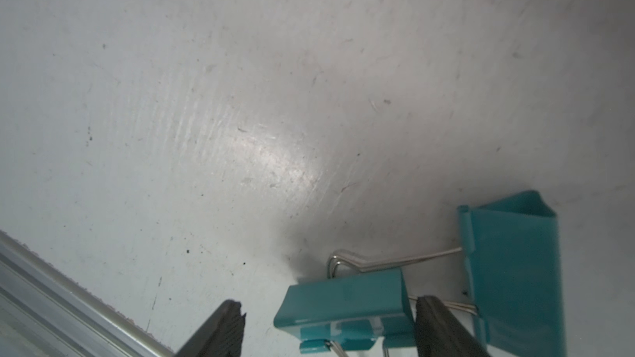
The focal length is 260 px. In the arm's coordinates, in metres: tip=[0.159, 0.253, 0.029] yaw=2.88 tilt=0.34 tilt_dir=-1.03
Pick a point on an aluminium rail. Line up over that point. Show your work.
Aluminium rail: pixel (40, 279)
Going straight down, the gripper lands at: (316, 305)
Offset right in the image ≈ -0.178 m
Offset up in the image ≈ -0.037 m (as if seen from straight overhead; perspective puts the point's pixel above the landing spot)
Image right, in the arm's axes = (cos(yaw), sin(yaw)) = (cos(2.88), sin(2.88)) = (-0.966, 0.259)
Image up, in the arm's axes = (-sin(yaw), cos(yaw)) = (-0.259, -0.966)
Move = offset right · image right + offset up · image up = -0.178 · (-0.966, 0.259) + (-0.037) · (-0.259, -0.966) = (0.182, -0.010) m
New position = tip + move = (0.159, 0.253) + (0.182, -0.010) = (0.341, 0.243) m
Distance to move = √(0.182² + (-0.010)²) = 0.182 m
Lined up before the move (within 0.02 m)? 0.182 ≥ 0.02, so no
